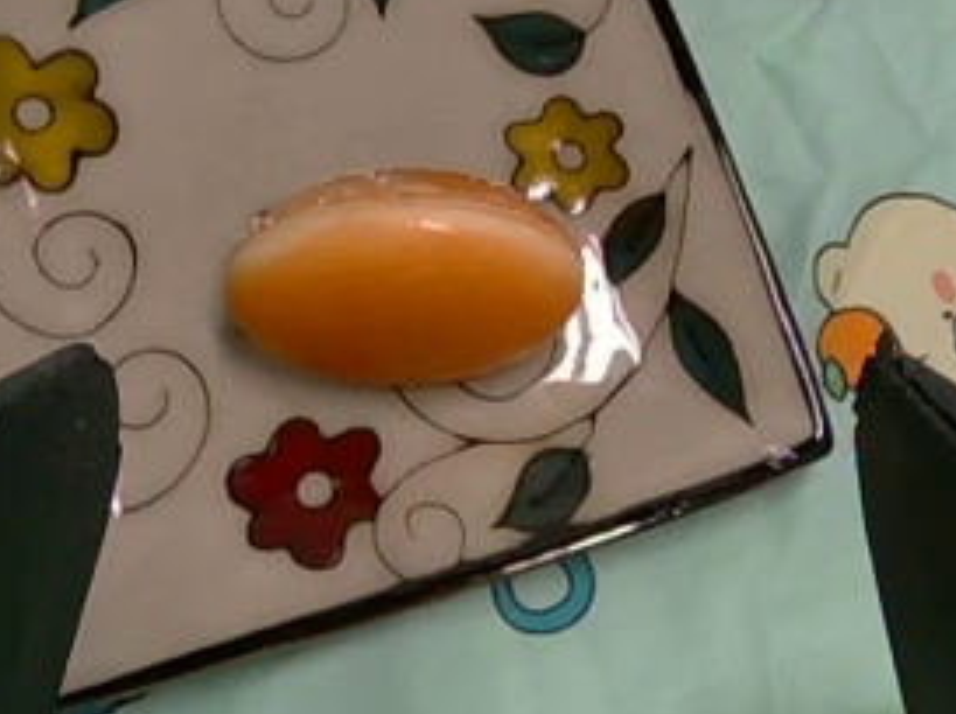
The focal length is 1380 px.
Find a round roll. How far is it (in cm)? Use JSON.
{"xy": [390, 278], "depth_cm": 31.4}
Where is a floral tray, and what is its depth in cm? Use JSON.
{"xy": [110, 71], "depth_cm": 37.7}
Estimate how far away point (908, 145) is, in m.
0.400
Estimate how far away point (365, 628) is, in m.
0.337
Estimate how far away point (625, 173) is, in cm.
37.5
